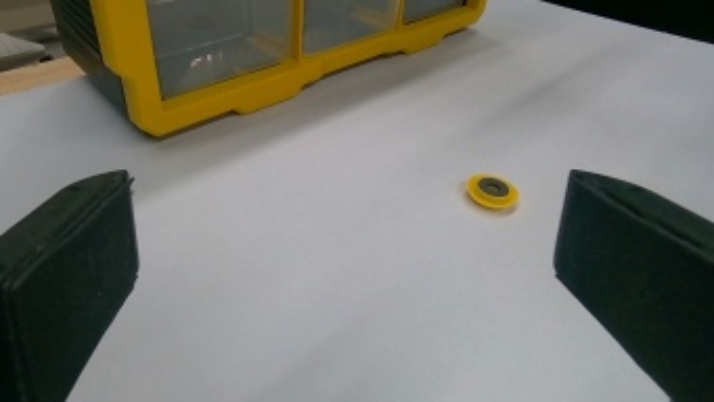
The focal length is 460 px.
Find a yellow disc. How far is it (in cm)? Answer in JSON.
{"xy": [493, 193], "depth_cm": 26.3}
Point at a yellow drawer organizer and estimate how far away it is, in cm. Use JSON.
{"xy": [218, 5], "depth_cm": 29.5}
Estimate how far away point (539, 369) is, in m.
0.182
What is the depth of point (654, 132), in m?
0.334
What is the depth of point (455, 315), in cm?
20.2
